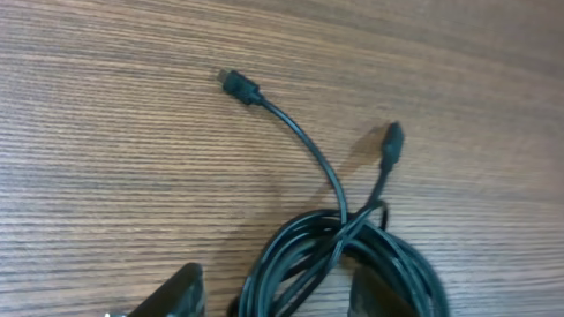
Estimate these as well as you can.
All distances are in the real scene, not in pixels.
[INFO] distance from point (x=445, y=155) to point (x=460, y=66): 0.071 meters
[INFO] Distance (point (x=222, y=268), point (x=130, y=30)): 0.116 meters
[INFO] distance camera to point (x=303, y=129): 0.190 meters
[INFO] point (x=222, y=268)/point (x=460, y=66) closer to camera: point (x=222, y=268)
[INFO] range point (x=193, y=145) to point (x=303, y=129): 0.056 meters
[INFO] lens-to-point (x=72, y=223) distance: 0.142 meters
